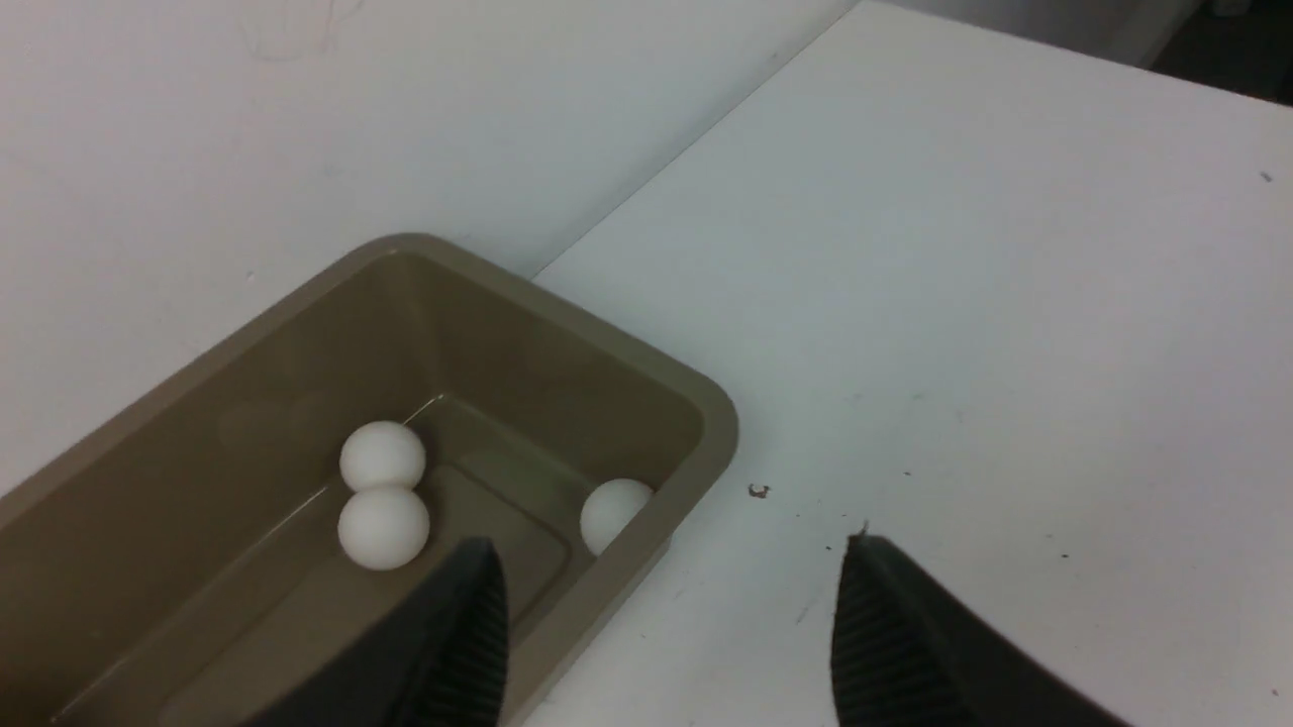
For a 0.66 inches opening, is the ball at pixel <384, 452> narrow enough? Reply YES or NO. NO
